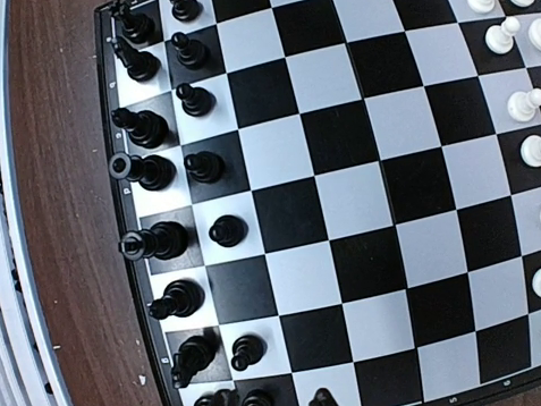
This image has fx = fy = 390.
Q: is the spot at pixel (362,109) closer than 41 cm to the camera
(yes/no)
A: yes
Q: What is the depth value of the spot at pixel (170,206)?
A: about 19.4 cm
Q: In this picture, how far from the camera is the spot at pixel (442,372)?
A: about 17.0 cm
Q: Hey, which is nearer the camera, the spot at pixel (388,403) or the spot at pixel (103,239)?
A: the spot at pixel (388,403)
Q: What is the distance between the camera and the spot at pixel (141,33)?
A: about 19.6 cm
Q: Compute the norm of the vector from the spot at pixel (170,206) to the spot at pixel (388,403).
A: about 15.2 cm
